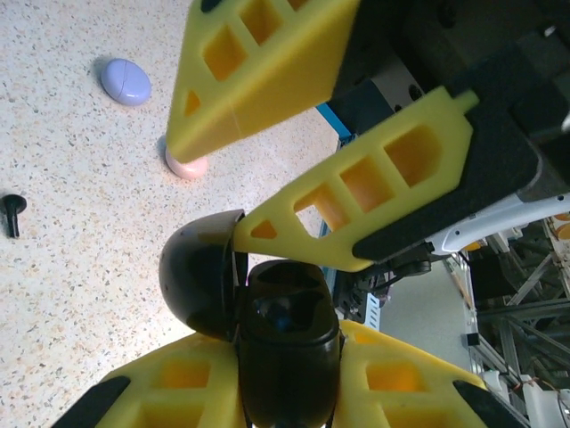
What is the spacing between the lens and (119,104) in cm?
35.8

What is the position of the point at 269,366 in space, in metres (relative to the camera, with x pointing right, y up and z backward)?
(-0.003, -0.030, -0.067)

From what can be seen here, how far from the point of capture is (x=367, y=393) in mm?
63

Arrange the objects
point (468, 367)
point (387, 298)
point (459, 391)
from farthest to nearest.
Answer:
point (468, 367) → point (387, 298) → point (459, 391)

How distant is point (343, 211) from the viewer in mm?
77

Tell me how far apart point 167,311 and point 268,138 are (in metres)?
0.301

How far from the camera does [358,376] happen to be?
6.7cm

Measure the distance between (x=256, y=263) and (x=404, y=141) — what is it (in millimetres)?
356

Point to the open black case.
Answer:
[285, 331]

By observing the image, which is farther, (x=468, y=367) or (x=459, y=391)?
(x=468, y=367)

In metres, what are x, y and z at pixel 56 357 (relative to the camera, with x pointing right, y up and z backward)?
(-0.165, -0.104, -0.248)

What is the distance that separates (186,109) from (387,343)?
2.92 inches

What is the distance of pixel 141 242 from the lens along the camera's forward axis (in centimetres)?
32.4

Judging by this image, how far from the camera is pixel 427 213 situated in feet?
0.233

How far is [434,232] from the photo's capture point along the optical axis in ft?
0.234

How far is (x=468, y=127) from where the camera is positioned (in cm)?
6.8

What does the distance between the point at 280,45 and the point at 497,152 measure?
5.1cm

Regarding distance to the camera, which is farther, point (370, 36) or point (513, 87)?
point (370, 36)
